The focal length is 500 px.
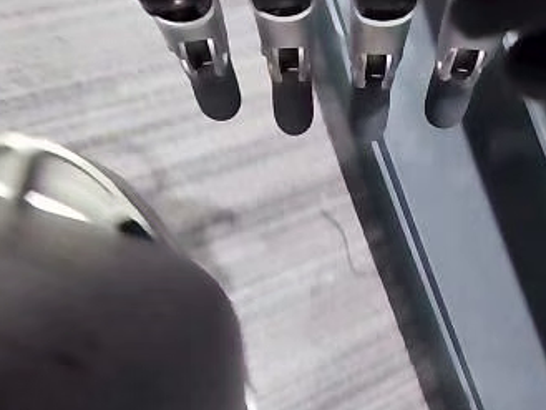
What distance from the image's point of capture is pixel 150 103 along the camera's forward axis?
59.8cm

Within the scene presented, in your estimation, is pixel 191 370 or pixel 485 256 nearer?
pixel 191 370

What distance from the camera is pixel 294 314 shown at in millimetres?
598

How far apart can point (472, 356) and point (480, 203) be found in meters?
0.16

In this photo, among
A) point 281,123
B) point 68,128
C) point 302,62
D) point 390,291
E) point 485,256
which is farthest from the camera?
point 390,291

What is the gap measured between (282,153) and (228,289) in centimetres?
17.5

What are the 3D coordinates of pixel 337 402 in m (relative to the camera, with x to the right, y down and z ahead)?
(0.078, 0.240, 0.594)

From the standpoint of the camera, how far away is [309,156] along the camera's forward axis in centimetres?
62.7

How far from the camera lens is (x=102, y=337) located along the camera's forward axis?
163mm

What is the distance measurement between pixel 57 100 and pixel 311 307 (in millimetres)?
352

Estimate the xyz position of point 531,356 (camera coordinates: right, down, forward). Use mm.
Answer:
(275, 160, 494)

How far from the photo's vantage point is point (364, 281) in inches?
24.34

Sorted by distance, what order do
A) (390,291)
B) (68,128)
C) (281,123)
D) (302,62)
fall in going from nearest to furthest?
(302,62)
(281,123)
(68,128)
(390,291)

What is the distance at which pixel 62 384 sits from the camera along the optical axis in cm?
14.5

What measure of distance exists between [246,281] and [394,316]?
0.630ft

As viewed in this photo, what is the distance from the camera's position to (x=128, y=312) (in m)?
0.18

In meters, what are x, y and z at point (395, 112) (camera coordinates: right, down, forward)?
(0.128, -0.096, 0.518)

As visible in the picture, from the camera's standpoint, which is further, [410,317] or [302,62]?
[410,317]

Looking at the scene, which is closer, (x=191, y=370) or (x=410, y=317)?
(x=191, y=370)

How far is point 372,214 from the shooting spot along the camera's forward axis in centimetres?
62.9

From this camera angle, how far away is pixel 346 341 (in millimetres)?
605

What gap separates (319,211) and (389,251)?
0.339 ft

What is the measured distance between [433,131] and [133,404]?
0.45 m
